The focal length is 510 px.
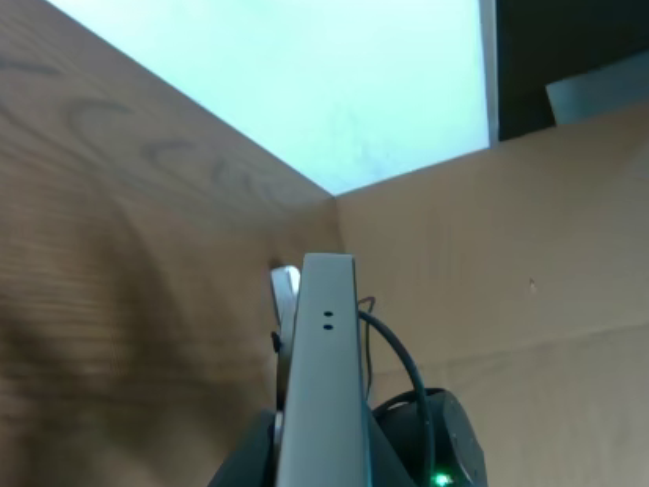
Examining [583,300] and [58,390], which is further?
[583,300]

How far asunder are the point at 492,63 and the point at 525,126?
353 mm

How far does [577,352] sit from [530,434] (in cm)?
17.7

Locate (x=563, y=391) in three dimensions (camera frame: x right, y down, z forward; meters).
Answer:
(0.444, 0.276, 0.945)

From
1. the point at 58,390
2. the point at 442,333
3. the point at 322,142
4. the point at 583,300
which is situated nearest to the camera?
the point at 58,390

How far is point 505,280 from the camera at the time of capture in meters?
1.01

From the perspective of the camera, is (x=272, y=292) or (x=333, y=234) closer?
(x=272, y=292)

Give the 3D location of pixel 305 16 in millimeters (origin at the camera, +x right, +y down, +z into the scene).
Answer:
(-20, -239, 543)

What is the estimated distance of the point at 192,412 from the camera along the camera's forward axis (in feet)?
1.56

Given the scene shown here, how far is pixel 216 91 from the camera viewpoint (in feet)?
2.12

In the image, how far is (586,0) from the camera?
2.711 ft

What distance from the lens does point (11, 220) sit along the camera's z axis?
1.117ft

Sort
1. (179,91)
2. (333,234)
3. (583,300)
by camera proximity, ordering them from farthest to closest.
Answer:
(333,234) → (583,300) → (179,91)

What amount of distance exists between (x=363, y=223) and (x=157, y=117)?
0.66 m

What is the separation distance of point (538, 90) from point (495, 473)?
2.500ft

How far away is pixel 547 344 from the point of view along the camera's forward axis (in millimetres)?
968

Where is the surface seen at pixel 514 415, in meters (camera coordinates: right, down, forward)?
(0.363, 0.329, 0.968)

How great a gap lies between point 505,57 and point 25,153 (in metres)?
0.81

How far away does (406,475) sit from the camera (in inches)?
2.68

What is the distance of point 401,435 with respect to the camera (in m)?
0.29

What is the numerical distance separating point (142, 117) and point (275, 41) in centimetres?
17.0

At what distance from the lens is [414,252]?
109.4 cm

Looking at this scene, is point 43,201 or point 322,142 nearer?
point 43,201
